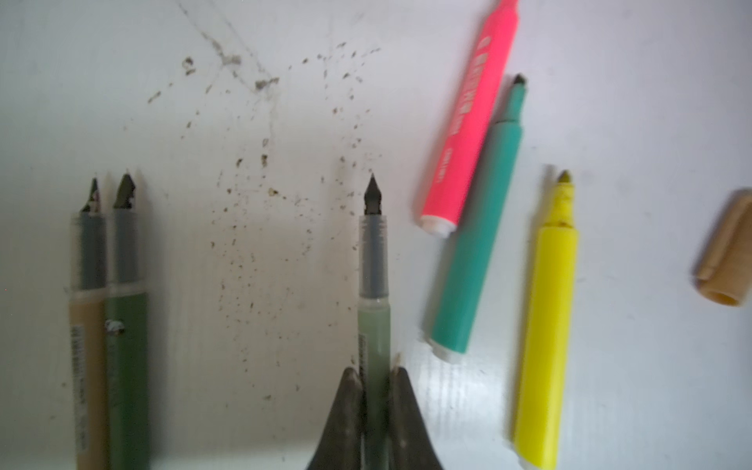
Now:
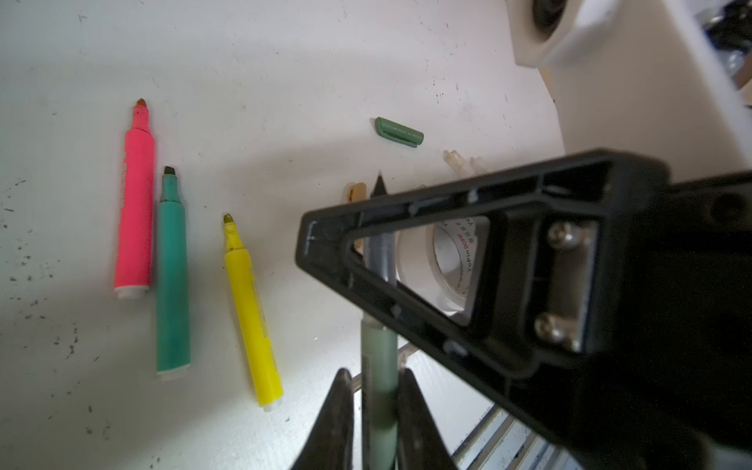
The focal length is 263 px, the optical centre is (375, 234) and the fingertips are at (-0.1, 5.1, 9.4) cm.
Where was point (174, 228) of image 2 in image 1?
[509, 163]
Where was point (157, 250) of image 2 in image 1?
[476, 183]
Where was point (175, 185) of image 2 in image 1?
[521, 103]
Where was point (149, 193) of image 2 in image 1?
[491, 104]
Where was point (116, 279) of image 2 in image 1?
[428, 205]
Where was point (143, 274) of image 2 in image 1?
[457, 208]
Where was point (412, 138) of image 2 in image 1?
out of view
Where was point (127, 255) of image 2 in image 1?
[453, 178]
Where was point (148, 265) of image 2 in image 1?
[464, 199]
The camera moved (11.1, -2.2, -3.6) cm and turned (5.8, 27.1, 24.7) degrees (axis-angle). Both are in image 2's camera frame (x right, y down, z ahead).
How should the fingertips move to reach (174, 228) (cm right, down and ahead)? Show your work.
In image 1: (509, 163)
Lens distortion: small
Without the rotation = (509, 163) rotated by (-5.8, -27.1, -24.7) degrees = (346, 177)
Shift in x = 346 - 174 = 172 px
Pixels from centre = 346 - 375 = -29 px
Depth = (focal length * move right - pixels from centre * move ahead) / shift = (263 * 11.1 - (-29) * (-3.6)) / 172 = (2919.3 - 104.4) / 172 = 2814.9 / 172 = 16.4 cm
Right of the camera = (x - centre x) * depth / focal length = (174 - 375) * 16.4 / 263 = -12.5 cm
Down from the camera = (y - centre y) * depth / focal length = (228 - 234) * 16.4 / 263 = -0.4 cm
Offset = (right, down, depth) - fingertips = (-12.5, -0.4, 16.4) - (-0.1, 5.1, 9.4) = (-12.4, -5.5, 7.0) cm
Between the fingers? no
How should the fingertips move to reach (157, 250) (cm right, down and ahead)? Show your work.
In image 1: (476, 183)
Lens distortion: small
Without the rotation = (476, 183) rotated by (-5.8, -27.1, -24.7) degrees = (327, 202)
Shift in x = 327 - 157 = 170 px
Pixels from centre = 327 - 375 = -48 px
Depth = (focal length * move right - pixels from centre * move ahead) / shift = (263 * 11.1 - (-48) * (-3.6)) / 170 = (2919.3 - 172.8) / 170 = 2746.5 / 170 = 16.2 cm
Right of the camera = (x - centre x) * depth / focal length = (157 - 375) * 16.2 / 263 = -13.4 cm
Down from the camera = (y - centre y) * depth / focal length = (250 - 234) * 16.2 / 263 = 1.0 cm
Offset = (right, down, depth) - fingertips = (-13.4, 1.0, 16.2) - (-0.1, 5.1, 9.4) = (-13.3, -4.1, 6.8) cm
Between the fingers? no
